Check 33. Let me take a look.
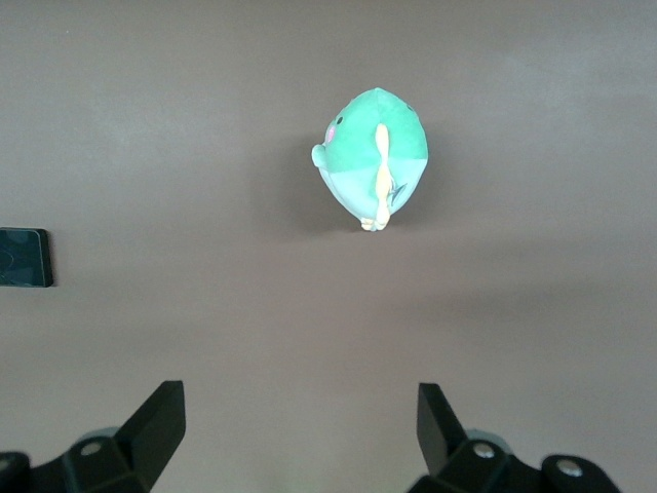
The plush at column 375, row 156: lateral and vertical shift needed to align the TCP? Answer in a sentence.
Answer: Pointing the fingers straight at the plush at column 375, row 156 calls for a shift of 5.4cm to the right and 12.0cm up.
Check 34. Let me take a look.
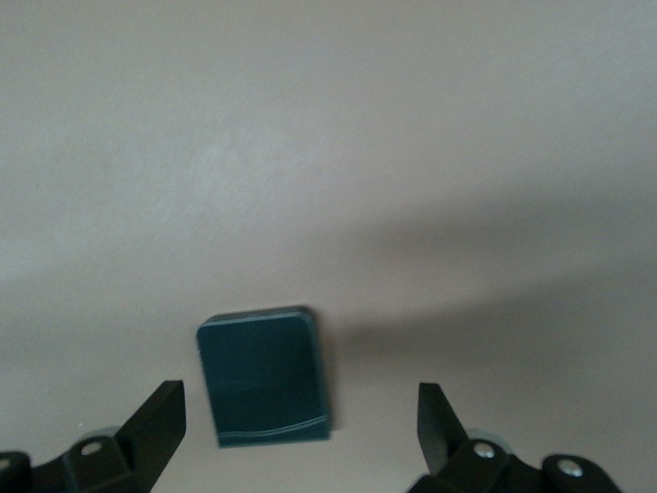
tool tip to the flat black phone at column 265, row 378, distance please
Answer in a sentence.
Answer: Distance from the claw tips to the flat black phone at column 265, row 378 is estimated at 8.2cm.
